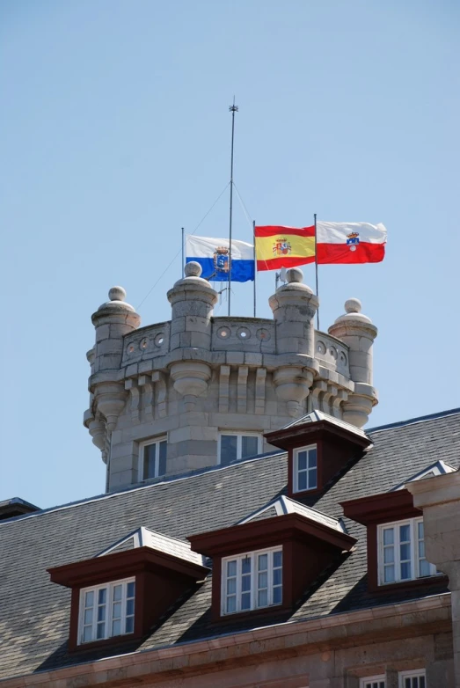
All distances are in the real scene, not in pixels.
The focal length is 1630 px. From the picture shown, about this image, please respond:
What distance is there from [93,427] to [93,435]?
0.77 ft

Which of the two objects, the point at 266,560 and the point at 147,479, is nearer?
the point at 266,560

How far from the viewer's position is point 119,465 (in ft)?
147

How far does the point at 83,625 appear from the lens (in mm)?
26219

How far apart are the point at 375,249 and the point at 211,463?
9.03 m

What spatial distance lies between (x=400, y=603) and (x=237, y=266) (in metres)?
27.7

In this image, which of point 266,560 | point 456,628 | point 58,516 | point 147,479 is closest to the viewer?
point 456,628

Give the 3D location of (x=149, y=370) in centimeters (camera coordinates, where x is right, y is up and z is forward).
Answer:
(-225, -76, 4584)

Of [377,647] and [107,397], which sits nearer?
[377,647]

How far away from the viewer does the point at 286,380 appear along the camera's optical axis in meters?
45.5

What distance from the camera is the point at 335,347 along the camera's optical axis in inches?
1879

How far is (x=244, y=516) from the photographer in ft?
87.9

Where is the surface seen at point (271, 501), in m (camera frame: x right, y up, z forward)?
(0.68, -2.60, 26.97)

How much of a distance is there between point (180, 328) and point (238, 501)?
16.6m

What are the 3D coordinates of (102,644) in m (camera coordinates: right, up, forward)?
(-2.02, -4.75, 25.73)

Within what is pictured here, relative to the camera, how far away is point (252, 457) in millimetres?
31469

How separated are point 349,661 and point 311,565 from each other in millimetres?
2208

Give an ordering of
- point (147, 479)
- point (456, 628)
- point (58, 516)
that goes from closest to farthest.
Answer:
point (456, 628), point (58, 516), point (147, 479)

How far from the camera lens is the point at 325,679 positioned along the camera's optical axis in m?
22.9

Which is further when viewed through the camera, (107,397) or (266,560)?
(107,397)

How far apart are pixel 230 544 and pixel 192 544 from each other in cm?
66

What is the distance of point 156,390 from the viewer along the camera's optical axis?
1810 inches

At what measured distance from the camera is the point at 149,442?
150 feet
